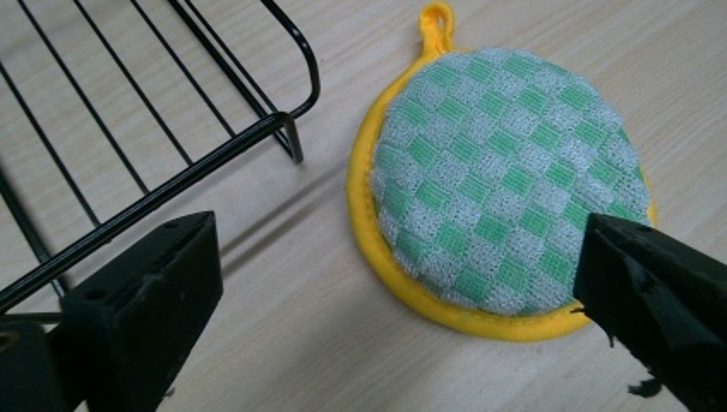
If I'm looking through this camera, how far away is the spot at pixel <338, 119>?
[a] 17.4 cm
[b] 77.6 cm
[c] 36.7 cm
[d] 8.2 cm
[a] 17.4 cm
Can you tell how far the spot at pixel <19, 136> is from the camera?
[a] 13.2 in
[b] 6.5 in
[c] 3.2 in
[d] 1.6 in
[b] 6.5 in
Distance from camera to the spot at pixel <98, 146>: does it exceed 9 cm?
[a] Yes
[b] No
[a] Yes
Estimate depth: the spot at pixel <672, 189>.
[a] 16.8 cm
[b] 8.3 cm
[a] 16.8 cm
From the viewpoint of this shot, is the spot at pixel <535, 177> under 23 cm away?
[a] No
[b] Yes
[b] Yes
